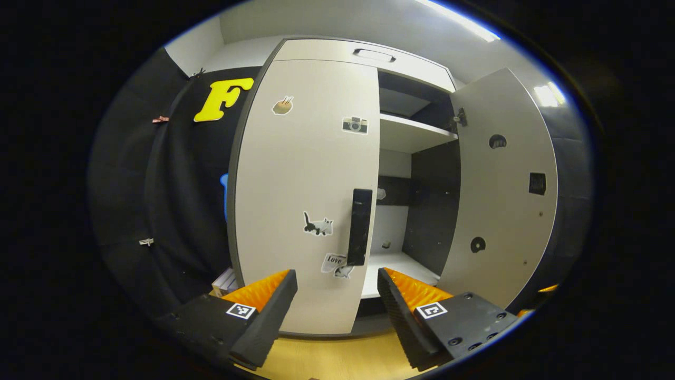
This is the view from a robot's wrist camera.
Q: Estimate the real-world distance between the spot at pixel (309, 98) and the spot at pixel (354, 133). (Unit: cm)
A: Approximately 12.5 centimeters.
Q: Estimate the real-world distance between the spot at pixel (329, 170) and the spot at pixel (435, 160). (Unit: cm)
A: Approximately 38.0 centimeters.
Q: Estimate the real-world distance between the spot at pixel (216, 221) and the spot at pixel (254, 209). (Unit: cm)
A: Approximately 55.8 centimeters.
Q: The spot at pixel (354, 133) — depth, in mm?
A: Approximately 298 millimeters.
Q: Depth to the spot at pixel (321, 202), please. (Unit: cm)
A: Approximately 29.3 centimeters.
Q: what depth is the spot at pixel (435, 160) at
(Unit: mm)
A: Approximately 467 millimeters.
